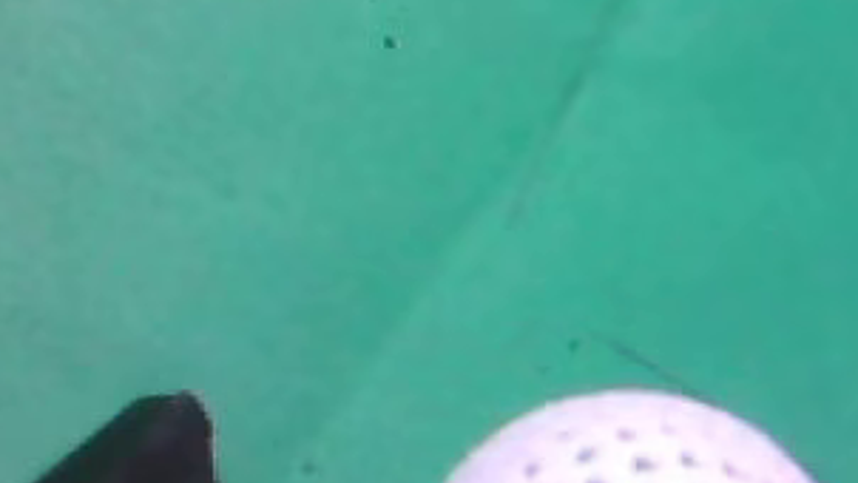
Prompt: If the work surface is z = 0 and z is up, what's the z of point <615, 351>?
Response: ~0.0 in.

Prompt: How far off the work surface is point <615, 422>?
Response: ~1.0 in.

